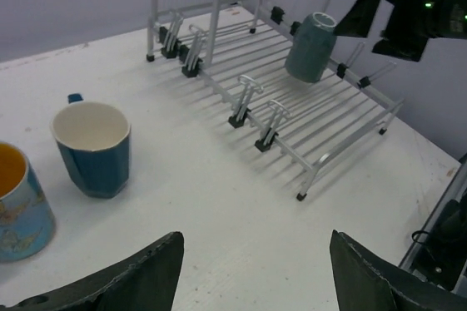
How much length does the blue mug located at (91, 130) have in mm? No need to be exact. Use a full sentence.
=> The span of the blue mug located at (91, 130) along its longest direction is 121 mm.
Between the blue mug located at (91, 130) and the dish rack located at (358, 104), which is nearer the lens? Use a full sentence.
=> Out of the dish rack located at (358, 104) and the blue mug located at (91, 130), closest to the camera is the blue mug.
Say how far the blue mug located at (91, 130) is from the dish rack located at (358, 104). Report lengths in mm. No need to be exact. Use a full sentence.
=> Going straight from the blue mug located at (91, 130) to the dish rack located at (358, 104) covers 568 mm.
